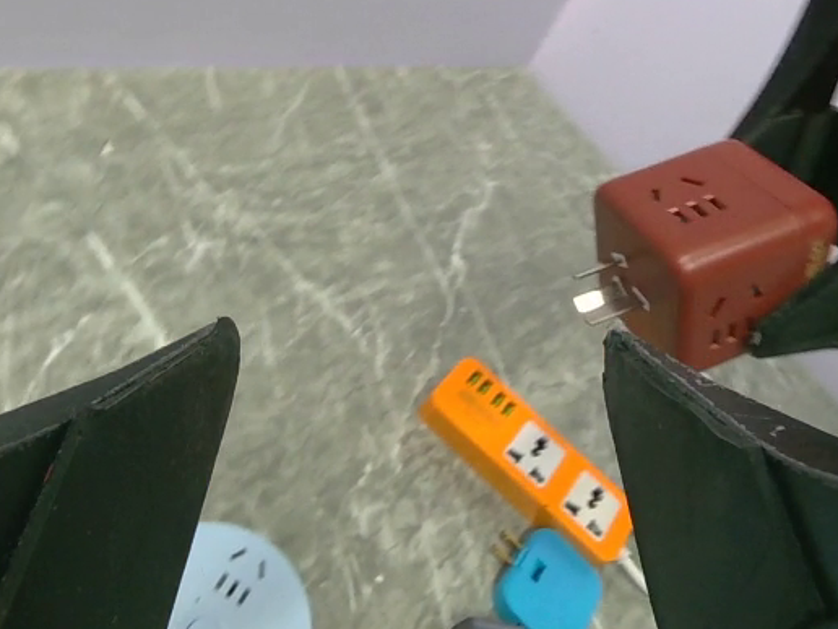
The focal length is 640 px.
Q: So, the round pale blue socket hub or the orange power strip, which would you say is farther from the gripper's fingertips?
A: the orange power strip
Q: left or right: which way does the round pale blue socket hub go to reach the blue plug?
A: right
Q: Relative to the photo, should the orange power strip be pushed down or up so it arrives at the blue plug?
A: down
